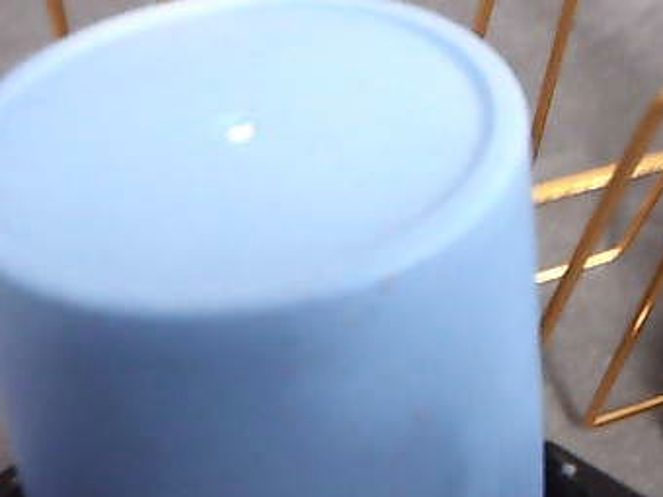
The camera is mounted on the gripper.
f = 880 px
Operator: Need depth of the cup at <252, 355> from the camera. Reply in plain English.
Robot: Estimated at 7.1 centimeters.
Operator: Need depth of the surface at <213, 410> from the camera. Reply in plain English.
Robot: Estimated at 7.3 centimeters.
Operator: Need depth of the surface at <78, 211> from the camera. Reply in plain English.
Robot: Estimated at 7.8 centimeters.
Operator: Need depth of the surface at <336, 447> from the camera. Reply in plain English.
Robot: Estimated at 7.7 centimeters.
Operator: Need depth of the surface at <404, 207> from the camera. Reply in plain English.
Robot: Estimated at 7.7 centimeters.
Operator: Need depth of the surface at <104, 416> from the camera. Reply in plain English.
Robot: Estimated at 7.6 centimeters.
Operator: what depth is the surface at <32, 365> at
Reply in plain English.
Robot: It's 7.7 centimeters away.
